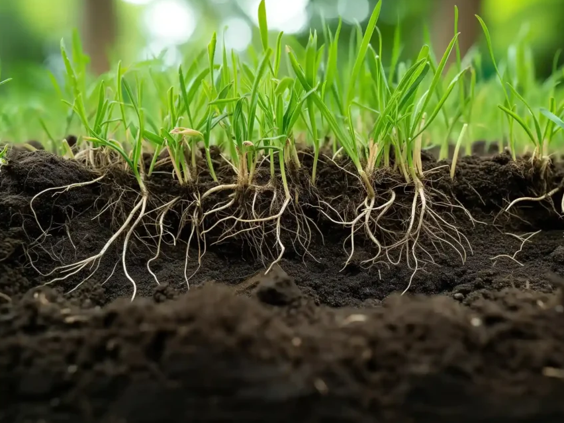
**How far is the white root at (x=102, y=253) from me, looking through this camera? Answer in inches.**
Depth: 8.6 in.

